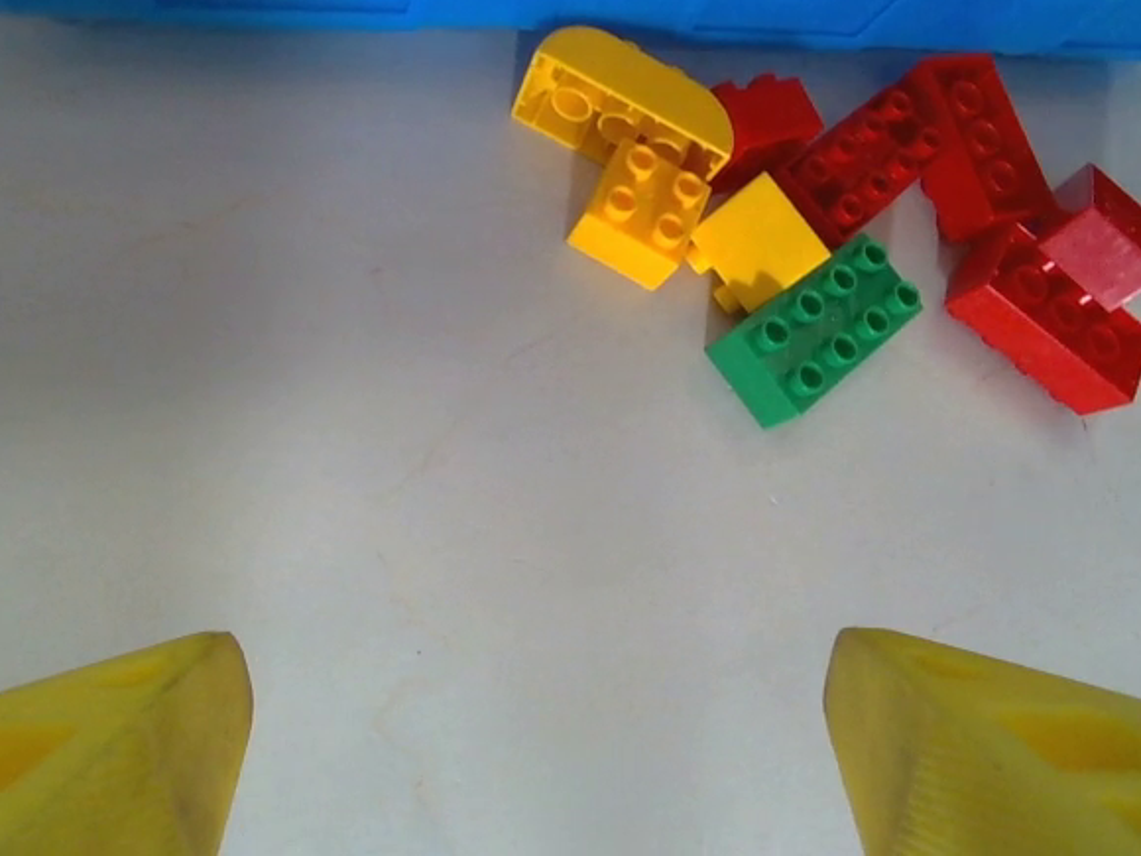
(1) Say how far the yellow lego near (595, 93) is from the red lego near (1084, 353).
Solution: The yellow lego near (595, 93) and the red lego near (1084, 353) sit about 0.182 m from each other.
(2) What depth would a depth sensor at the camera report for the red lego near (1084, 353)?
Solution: The depth at the red lego near (1084, 353) is 0.252 m.
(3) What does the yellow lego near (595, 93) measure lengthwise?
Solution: Measured end to end, the yellow lego near (595, 93) is approximately 0.063 m.
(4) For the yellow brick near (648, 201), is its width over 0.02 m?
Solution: yes
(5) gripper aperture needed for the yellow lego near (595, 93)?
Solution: In reality, the yellow lego near (595, 93) is 0.034 m wide.
